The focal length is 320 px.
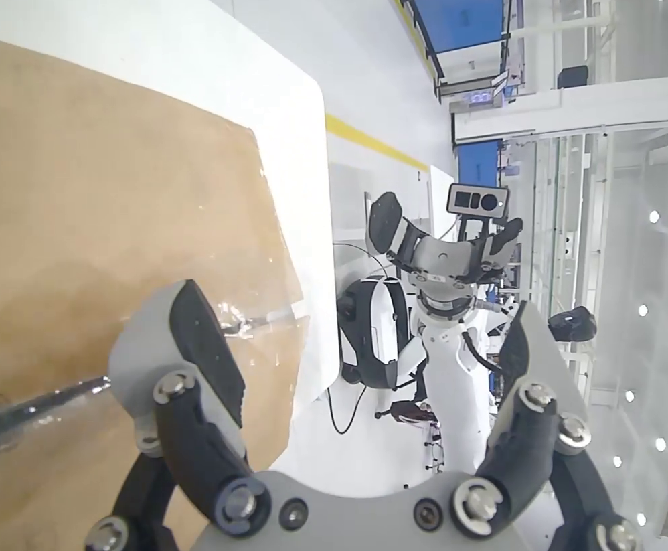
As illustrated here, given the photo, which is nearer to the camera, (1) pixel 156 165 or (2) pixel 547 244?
(1) pixel 156 165

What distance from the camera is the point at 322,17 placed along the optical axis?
1.884m

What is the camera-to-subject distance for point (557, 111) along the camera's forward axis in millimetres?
4505

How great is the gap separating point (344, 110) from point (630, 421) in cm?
687.4

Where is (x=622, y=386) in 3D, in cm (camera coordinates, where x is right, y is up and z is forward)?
(524.5, -202.6, 513.5)

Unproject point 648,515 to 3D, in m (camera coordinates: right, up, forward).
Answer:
(5.016, -3.858, 4.129)

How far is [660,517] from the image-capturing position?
3.912m

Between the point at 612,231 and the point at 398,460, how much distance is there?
5.284 meters

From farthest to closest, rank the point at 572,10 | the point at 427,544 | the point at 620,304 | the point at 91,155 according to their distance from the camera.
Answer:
the point at 620,304, the point at 572,10, the point at 91,155, the point at 427,544

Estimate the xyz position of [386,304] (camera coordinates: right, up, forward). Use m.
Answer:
(0.334, -0.180, 1.992)

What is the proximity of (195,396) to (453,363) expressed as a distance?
364 millimetres

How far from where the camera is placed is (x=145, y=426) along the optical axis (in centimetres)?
8.1

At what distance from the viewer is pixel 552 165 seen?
5499mm

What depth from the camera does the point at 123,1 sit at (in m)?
0.299

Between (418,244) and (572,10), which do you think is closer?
(418,244)

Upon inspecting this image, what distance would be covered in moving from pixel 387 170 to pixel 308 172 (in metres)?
2.603

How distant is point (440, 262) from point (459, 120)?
621.2 centimetres

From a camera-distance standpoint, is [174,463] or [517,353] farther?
[517,353]

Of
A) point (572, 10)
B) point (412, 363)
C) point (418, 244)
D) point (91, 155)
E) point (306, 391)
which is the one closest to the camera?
point (91, 155)

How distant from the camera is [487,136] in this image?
17.300ft

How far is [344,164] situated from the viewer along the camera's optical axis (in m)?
2.228

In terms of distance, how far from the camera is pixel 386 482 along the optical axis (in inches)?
113.39

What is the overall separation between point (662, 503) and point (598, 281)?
365.5cm
